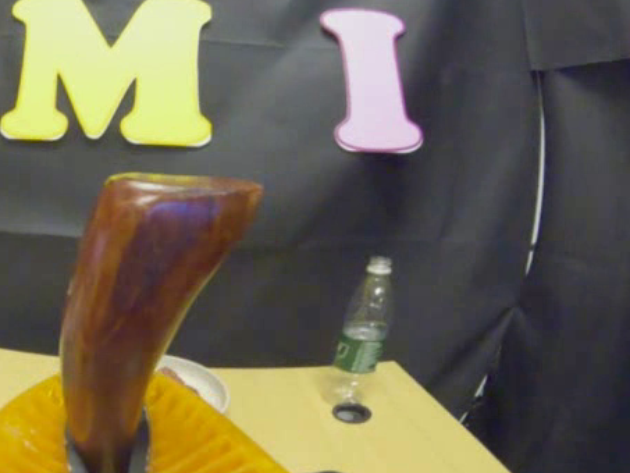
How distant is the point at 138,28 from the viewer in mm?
619

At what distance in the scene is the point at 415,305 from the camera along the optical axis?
89.0cm

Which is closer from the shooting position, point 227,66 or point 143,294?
point 143,294

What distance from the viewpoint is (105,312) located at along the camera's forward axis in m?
0.067

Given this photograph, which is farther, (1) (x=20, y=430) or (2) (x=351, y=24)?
(2) (x=351, y=24)

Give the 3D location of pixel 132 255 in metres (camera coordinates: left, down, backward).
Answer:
(0.028, 0.004, -0.066)

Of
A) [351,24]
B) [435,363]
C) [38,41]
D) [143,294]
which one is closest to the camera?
[143,294]

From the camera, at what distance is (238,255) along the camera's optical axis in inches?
28.72

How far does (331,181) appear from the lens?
763mm

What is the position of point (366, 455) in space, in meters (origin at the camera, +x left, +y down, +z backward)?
(-0.095, 0.285, -0.478)

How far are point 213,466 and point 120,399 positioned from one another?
0.092 ft

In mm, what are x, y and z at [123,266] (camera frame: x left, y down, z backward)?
(30, 6, -66)

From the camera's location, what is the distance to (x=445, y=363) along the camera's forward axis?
97.3 cm

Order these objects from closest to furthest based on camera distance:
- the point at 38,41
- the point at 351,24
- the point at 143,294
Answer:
the point at 143,294 → the point at 38,41 → the point at 351,24

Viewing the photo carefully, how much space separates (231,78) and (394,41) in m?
0.333

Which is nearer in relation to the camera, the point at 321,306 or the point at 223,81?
the point at 223,81

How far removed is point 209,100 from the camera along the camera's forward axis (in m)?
0.682

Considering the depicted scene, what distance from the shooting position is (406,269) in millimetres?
862

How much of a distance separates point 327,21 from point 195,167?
38.6cm

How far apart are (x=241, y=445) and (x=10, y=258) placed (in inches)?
26.64

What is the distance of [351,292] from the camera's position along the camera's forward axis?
0.825m

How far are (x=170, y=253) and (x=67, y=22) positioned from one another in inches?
28.68

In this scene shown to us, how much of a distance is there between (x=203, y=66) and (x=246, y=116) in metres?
0.118
